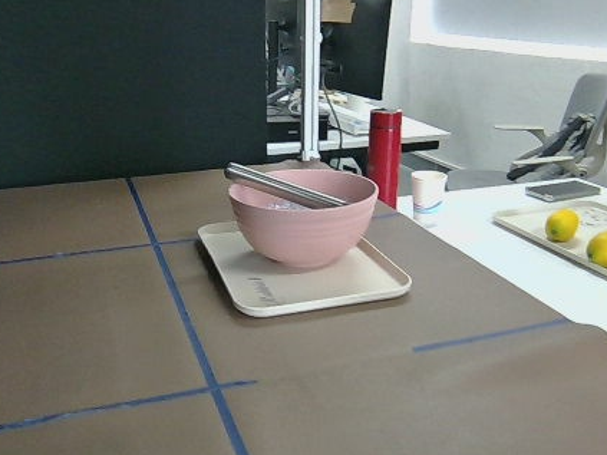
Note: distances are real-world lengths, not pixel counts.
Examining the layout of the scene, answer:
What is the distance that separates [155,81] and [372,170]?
1.544ft

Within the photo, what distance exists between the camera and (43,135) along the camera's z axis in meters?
1.286

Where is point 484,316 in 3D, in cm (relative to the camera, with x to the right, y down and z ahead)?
(20.1, 10.0, 74.6)

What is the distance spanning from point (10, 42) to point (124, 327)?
75.8cm

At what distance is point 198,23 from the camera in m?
1.337

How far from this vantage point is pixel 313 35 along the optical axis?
1.332m

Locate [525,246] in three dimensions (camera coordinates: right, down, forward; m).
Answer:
(0.406, 0.035, 1.231)

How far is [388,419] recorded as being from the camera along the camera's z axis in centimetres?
56.6

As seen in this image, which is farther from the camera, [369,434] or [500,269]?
[500,269]

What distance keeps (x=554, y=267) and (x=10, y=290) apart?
2.797 feet

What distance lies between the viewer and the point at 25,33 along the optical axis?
48.28 inches

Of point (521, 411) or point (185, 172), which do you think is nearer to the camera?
point (521, 411)

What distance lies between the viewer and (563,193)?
152.9 cm

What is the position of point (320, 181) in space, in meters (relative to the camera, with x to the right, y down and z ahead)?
(0.024, -0.066, 0.955)

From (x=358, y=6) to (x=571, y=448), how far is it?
72.19 inches

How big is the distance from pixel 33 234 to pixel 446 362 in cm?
66.9

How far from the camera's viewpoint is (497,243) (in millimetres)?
1246

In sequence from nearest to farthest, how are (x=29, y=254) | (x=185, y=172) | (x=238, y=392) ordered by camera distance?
1. (x=238, y=392)
2. (x=29, y=254)
3. (x=185, y=172)

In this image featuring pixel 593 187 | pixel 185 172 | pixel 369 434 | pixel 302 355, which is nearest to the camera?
pixel 369 434

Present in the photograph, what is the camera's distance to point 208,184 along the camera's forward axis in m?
1.278

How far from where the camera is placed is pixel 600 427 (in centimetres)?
55.7

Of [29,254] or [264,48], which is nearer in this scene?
[29,254]

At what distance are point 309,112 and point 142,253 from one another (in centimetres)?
56.9
